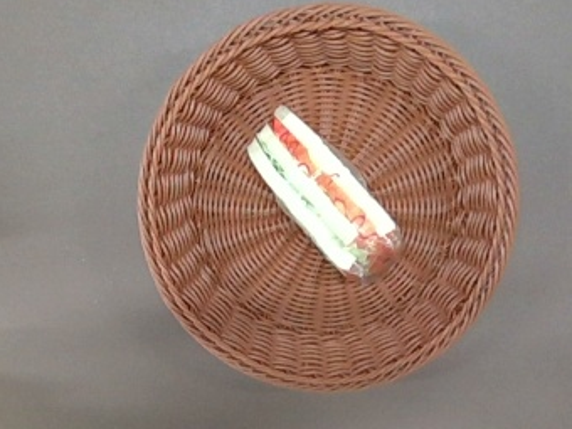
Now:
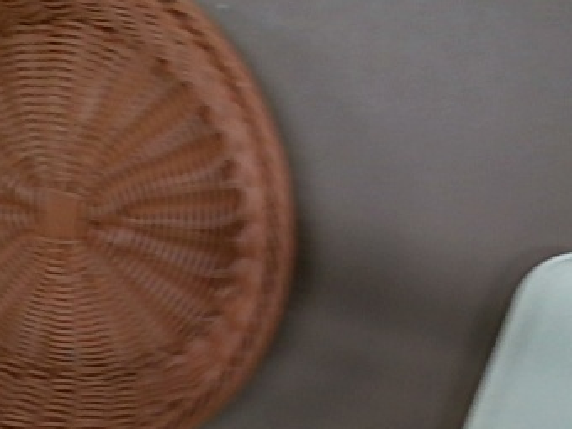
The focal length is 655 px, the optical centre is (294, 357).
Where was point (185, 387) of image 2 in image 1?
[456, 294]
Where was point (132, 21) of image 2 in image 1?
[348, 50]
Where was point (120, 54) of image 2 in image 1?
[335, 79]
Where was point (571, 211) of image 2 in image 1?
out of view
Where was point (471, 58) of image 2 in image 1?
out of view
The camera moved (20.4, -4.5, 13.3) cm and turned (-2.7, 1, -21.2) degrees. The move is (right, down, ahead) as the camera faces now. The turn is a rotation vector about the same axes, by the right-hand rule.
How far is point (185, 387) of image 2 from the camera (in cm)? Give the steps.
In image 1: (456, 294)
Lens distortion: small
Without the rotation = (456, 294) rotated by (2.7, -1, 21.2) degrees = (462, 325)
Disparity in x = 462 - 185 = 277 px
Pixels from centre = 462 - 294 = 168 px
Depth = (focal length * move right - pixels from centre * move ahead) / disparity = (655 * 20.4 - 168 * 13.3) / 277 = (13362 - 2234.4) / 277 = 11127.6 / 277 = 40.2 cm
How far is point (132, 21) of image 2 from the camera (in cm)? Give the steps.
In image 1: (348, 50)
Lens distortion: small
Without the rotation = (348, 50) rotated by (2.7, -1, 21.2) degrees = (453, 53)
Disparity in x = 453 - 132 = 321 px
Pixels from centre = 453 - 294 = 159 px
Depth = (focal length * move right - pixels from centre * move ahead) / disparity = (655 * 20.4 - 159 * 13.3) / 321 = (13362 - 2114.7) / 321 = 11247.3 / 321 = 35.0 cm
